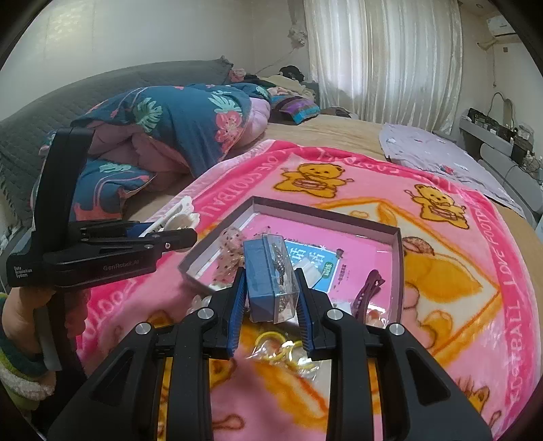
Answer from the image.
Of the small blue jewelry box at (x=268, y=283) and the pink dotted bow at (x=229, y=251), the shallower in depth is the small blue jewelry box.
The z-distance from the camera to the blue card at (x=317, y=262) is 315 mm.
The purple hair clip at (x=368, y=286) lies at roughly 249 mm from the camera.
